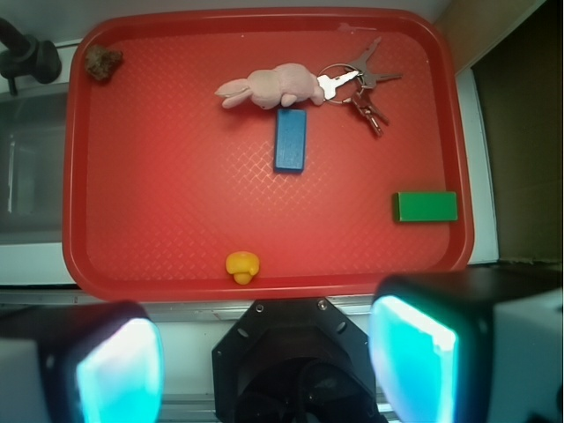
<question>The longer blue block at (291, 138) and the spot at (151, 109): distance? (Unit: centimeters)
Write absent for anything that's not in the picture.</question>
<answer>about 15.2 cm</answer>
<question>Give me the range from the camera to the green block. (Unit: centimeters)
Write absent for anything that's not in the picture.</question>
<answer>about 28.3 cm</answer>
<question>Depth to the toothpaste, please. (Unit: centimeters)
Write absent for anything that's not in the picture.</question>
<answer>absent</answer>
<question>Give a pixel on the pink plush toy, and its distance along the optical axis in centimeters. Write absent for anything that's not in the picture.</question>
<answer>(269, 87), 26.7 cm</answer>
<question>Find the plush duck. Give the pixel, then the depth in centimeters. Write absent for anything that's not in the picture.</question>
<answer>absent</answer>
